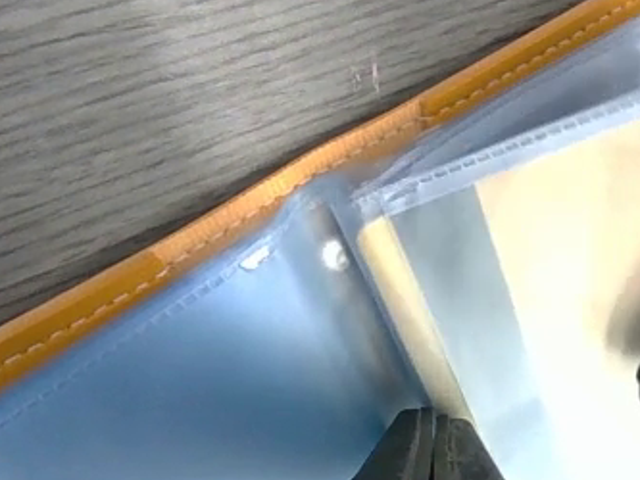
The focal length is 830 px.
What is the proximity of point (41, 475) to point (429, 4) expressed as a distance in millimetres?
85

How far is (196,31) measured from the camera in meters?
0.11

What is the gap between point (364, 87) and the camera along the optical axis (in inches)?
4.90

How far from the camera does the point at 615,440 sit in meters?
0.15

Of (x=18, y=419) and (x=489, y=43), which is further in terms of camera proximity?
(x=489, y=43)

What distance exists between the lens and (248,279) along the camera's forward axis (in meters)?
0.12

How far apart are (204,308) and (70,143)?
0.03 m

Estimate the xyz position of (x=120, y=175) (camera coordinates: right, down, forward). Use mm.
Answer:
(-25, -8, 113)

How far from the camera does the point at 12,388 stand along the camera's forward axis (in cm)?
11.2

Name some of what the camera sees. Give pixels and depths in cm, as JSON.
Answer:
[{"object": "light blue card", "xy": [129, 421], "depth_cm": 11.8}]

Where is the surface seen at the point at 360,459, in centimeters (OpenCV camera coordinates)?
(0.7, 3.8, 14.1)

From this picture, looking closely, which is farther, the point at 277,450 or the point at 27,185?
the point at 277,450

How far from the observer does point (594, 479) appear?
154mm

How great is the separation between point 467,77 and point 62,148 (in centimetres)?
5.9

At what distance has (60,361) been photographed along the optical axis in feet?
0.37

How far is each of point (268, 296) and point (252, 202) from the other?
0.01 m

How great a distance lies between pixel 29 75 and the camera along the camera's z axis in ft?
0.34
